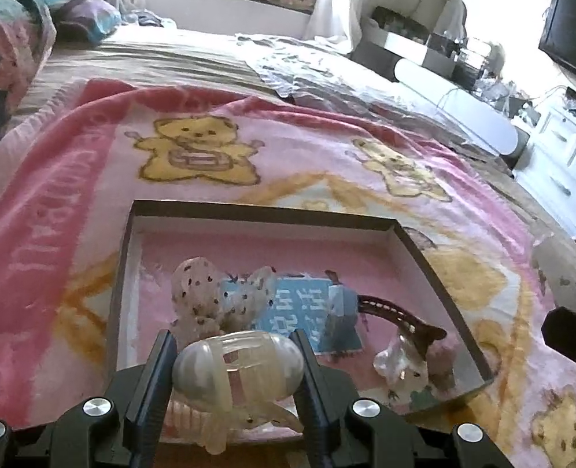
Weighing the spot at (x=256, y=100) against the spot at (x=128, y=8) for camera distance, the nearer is the spot at (x=256, y=100).
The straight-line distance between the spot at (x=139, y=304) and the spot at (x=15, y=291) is 11.3 cm.
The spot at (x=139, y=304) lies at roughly 26.6 cm from the camera.
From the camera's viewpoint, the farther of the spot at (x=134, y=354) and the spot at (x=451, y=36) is the spot at (x=451, y=36).
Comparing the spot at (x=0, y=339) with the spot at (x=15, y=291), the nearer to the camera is the spot at (x=0, y=339).
